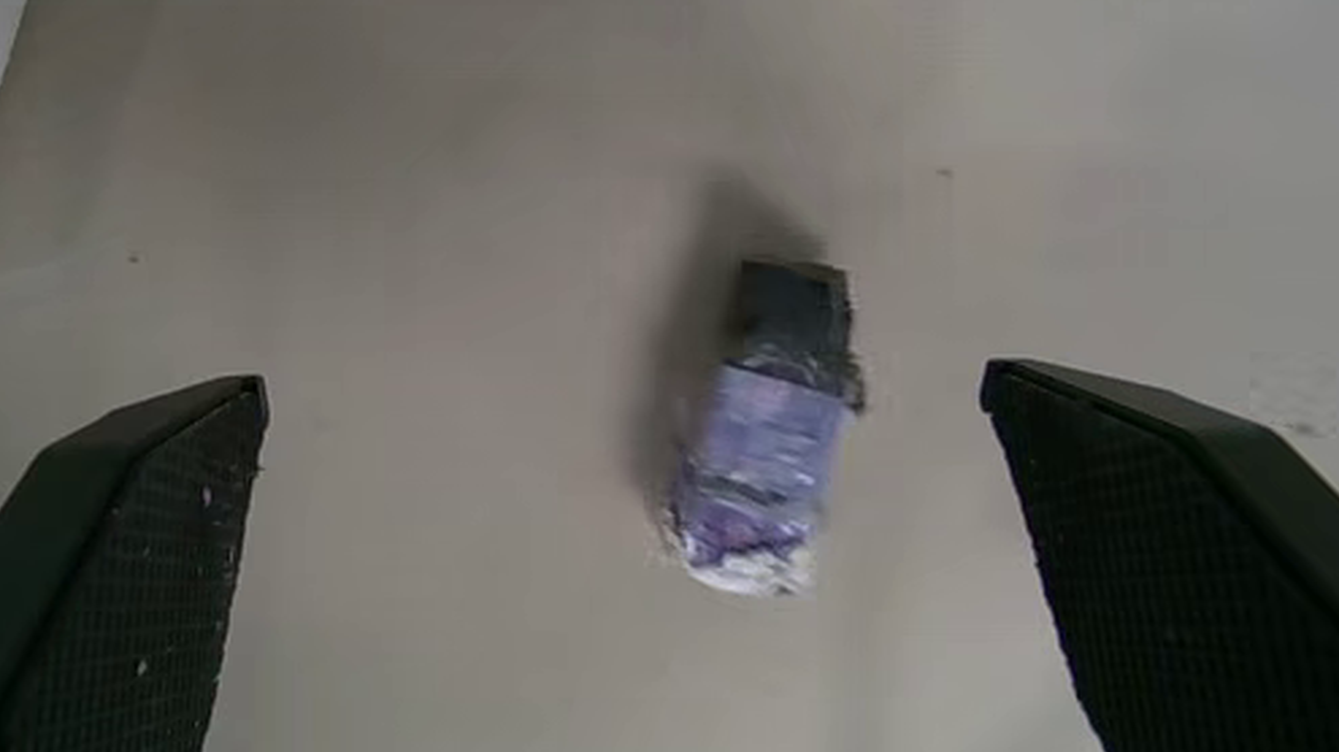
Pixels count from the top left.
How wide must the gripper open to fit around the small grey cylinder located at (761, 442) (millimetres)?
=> 18 mm
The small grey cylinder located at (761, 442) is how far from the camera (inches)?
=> 5.4 in
